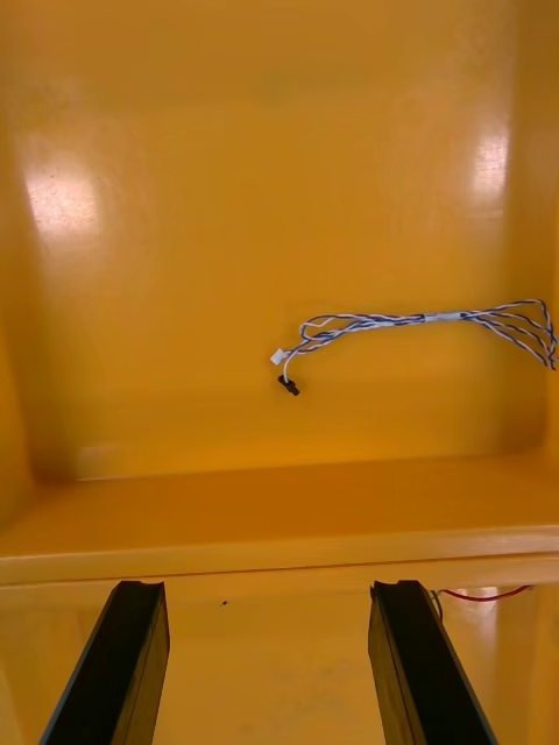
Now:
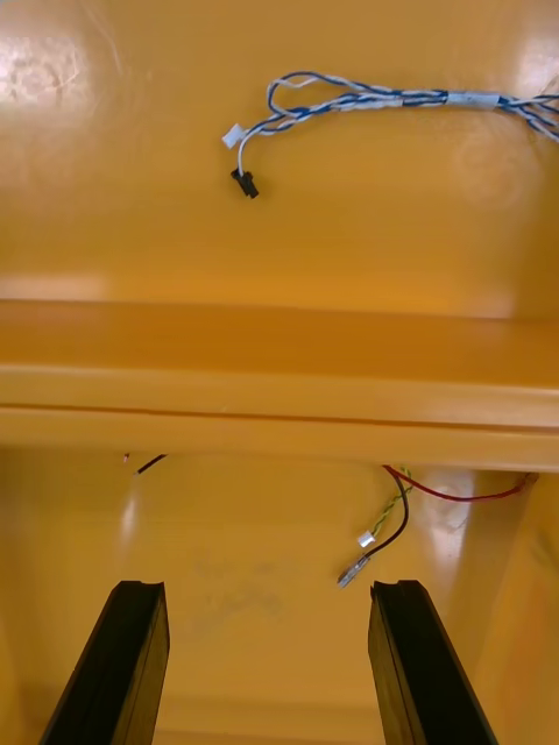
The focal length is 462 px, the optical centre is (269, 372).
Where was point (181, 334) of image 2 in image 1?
[257, 503]
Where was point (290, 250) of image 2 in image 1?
[326, 426]
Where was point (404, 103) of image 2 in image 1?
[395, 323]
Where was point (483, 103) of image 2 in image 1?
[450, 319]
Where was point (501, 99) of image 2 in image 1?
[461, 314]
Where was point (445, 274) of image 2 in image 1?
[442, 429]
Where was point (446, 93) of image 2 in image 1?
[423, 316]
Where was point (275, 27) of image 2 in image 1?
[300, 288]
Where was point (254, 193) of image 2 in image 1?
[297, 392]
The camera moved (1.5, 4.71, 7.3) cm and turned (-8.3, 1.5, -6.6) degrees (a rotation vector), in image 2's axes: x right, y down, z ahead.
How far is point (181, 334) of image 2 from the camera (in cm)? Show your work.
Match in image 1: (257, 503)
Lens distortion: small
With the camera's turn undone = (257, 503) rotated by (8.3, -1.5, 6.6) degrees = (235, 430)
Shift in y = 430 − 334 = 96 px
Pixels from centre = 430 − 372 = 58 px
Depth = (focal length × move down − pixels from centre × move ahead) ÷ shift = (462 × 4.71 − 58 × 7.3) ÷ 96 = (2176.02 − 423.4) ÷ 96 = 1752.62 ÷ 96 = 18.3 cm
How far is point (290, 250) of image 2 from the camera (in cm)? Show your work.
Match in image 1: (326, 426)
Lens distortion: small
With the camera's turn undone = (326, 426) rotated by (8.3, -1.5, 6.6) degrees = (311, 364)
Shift in y = 364 − 250 = 114 px
Pixels from centre = 364 − 372 = -8 px
Depth = (focal length × move down − pixels from centre × move ahead) ÷ shift = (462 × 4.71 − (-8) × 7.3) ÷ 114 = (2176.02 − (-58.4)) ÷ 114 = 2234.42 ÷ 114 = 19.6 cm
